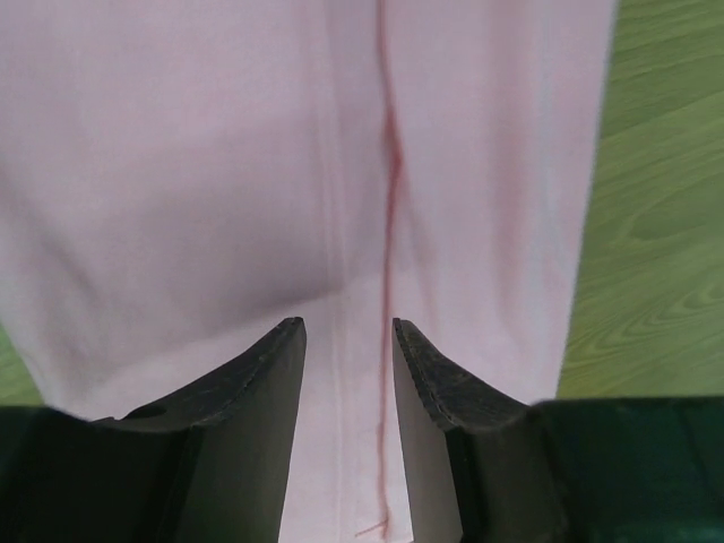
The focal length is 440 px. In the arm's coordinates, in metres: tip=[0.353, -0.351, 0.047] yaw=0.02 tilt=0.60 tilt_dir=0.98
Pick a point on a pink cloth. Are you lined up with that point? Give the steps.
Pink cloth: at (205, 153)
Where the gripper would land if it went straight down: (324, 293)
Offset right in the image ≈ -0.036 m
Offset up in the image ≈ 0.057 m
Image right, in the arm's axes = (cos(yaw), sin(yaw)) = (cos(0.02), sin(0.02)) = (1.000, 0.020)
Image up, in the arm's axes = (-sin(yaw), cos(yaw)) = (-0.020, 1.000)
Move = offset right × image right + offset up × image up = -0.036 × (1.000, 0.020) + 0.057 × (-0.020, 1.000) = (-0.037, 0.056) m
New position = tip + move = (0.353, -0.351) + (-0.037, 0.056) = (0.316, -0.295) m
Distance to move = √((-0.037)² + 0.056²) = 0.067 m
Lined up (within 0.02 m)? 0.067 ≥ 0.02, so no
